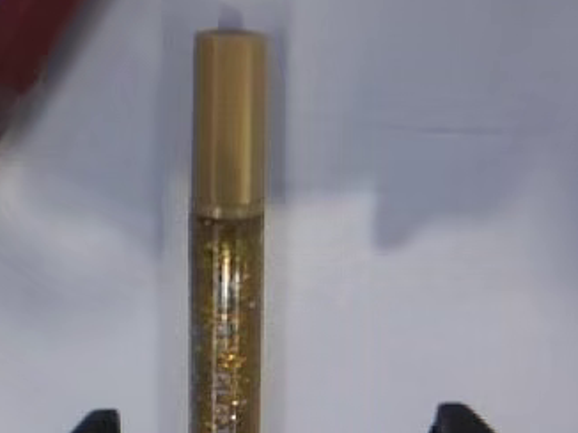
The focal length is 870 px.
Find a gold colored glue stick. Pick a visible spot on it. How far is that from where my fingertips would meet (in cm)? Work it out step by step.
Where the fingertips would meet: at (270, 432), depth ~ 12.1 cm
Gold colored glue stick: at (229, 149), depth ~ 15.4 cm
Ahead = object depth - fingertip depth = 15.4 - 12.1 = 3.3 cm
Right of the fingertips ~ -0.8 cm
Down from the fingertips ~ -4.3 cm
Total distance = sqrt(ahead**2 + right**2 + down**2) = sqrt(3.3**2 + (-0.8)**2 + (-4.3)**2) = 5.5 cm
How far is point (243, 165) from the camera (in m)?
0.15
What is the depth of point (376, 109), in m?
0.16
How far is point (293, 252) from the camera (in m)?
0.17
